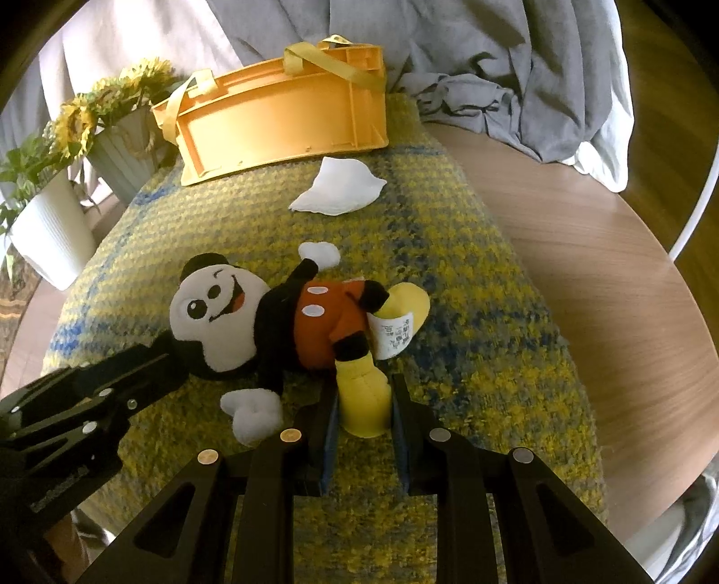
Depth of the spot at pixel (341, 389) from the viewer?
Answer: 10.5 cm
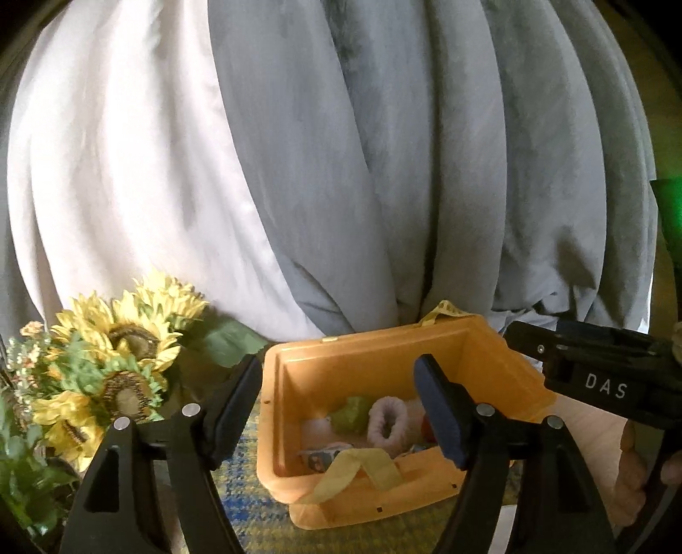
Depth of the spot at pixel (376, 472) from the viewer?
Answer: 14.9 cm
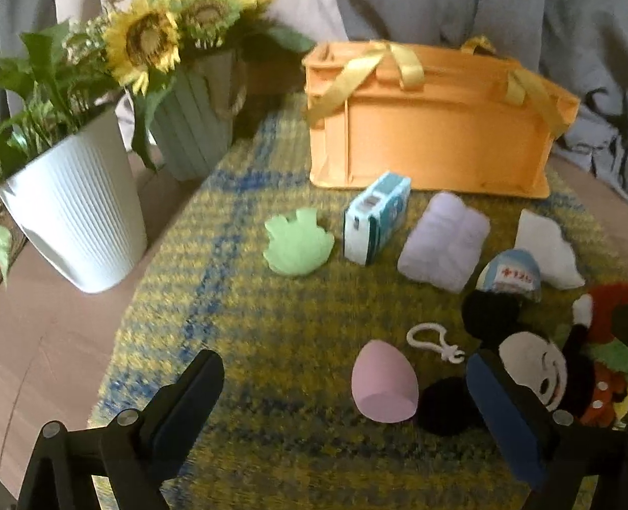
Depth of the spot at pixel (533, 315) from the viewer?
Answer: 20.1 cm
